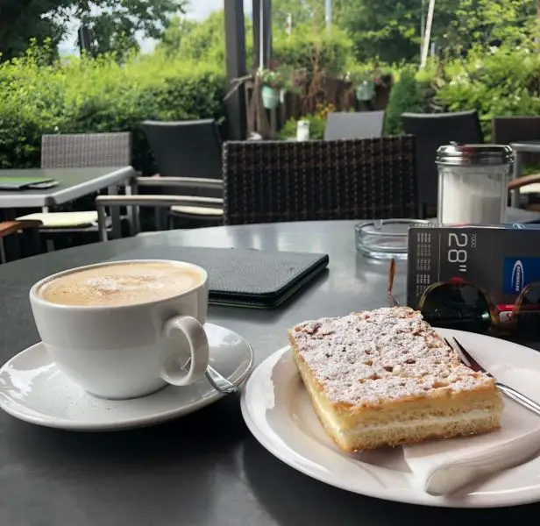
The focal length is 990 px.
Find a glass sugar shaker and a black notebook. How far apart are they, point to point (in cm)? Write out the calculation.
Glass sugar shaker: at (472, 183), depth ≈ 90.9 cm
Black notebook: at (244, 272), depth ≈ 85.4 cm
Gap across the image ≈ 22.4 cm
Depth gap = 90.9 − 85.4 = 5.5 cm
Straight-line distance = √(gap across the image² + depth gap²) = √(22.4² + 5.5²) = 23.1 cm
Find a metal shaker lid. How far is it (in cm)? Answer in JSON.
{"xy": [474, 154], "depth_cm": 88.5}
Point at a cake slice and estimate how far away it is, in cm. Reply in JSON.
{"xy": [390, 380], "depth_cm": 58.7}
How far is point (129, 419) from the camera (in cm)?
59.2
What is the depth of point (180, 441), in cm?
59.8
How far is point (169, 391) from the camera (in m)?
0.628
